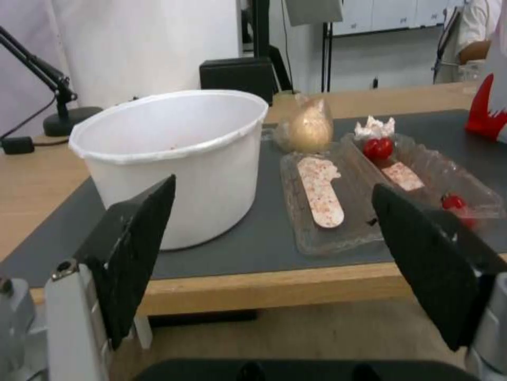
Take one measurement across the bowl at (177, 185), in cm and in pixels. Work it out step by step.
True size ≈ 21.2 cm
Edge pixels: (163, 94), (187, 247)
Size in the image = √((187 - 163)² + (247 - 94)²) = 155 px
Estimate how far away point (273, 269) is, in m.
0.27
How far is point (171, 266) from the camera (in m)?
0.28
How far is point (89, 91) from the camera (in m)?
0.83
